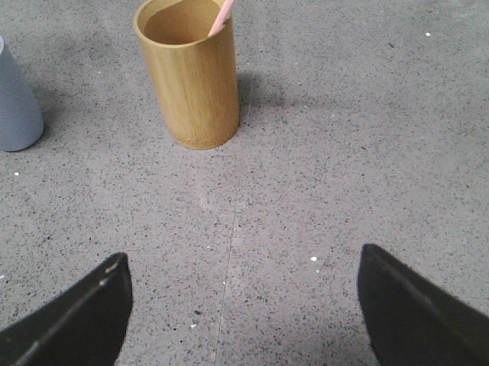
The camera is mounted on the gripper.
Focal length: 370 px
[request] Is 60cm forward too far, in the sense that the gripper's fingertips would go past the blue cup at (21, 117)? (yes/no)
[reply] yes
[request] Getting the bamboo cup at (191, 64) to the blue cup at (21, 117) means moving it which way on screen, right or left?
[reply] left
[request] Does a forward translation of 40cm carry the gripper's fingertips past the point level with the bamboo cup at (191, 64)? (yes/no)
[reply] yes
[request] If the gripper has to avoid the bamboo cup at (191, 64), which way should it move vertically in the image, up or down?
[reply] down
